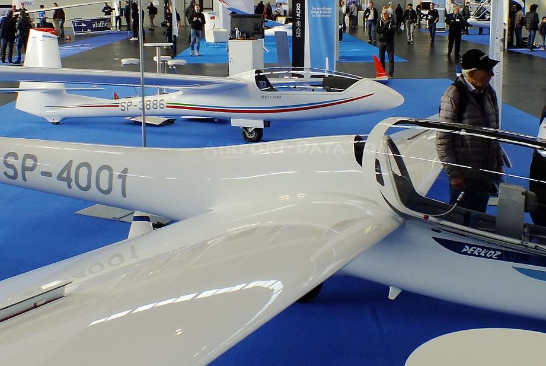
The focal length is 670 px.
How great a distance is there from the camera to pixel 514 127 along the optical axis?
32.5ft

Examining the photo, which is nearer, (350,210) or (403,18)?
(350,210)

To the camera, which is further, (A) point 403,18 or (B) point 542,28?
(A) point 403,18

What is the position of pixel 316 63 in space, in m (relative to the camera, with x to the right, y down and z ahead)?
(0.99, -2.67, 14.80)

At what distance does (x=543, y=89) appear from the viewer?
13.7 meters

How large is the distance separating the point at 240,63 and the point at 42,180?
7.66m

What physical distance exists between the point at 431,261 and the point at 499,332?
1.72 m

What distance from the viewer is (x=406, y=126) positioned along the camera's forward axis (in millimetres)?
4146

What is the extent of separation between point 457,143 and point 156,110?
6.57m

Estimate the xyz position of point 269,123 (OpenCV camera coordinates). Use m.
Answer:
(-0.05, -0.91, 10.23)

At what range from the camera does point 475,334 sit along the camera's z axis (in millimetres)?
2120

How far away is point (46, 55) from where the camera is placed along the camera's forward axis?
9.78 metres

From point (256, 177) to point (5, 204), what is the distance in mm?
3382

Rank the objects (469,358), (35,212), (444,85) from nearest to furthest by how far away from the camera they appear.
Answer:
(469,358), (35,212), (444,85)

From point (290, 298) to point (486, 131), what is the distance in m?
1.78

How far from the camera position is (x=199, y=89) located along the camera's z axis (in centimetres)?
971

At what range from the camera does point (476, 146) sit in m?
3.80

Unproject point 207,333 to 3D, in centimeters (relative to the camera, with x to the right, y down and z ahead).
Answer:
(-22, 50, 230)

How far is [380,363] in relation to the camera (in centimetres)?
378

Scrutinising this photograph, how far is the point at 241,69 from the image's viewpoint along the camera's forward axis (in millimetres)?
12352

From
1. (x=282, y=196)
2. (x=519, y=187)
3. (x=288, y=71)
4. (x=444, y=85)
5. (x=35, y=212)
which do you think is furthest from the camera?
(x=444, y=85)

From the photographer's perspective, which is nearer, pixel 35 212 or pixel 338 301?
pixel 338 301

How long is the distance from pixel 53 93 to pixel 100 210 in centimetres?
430
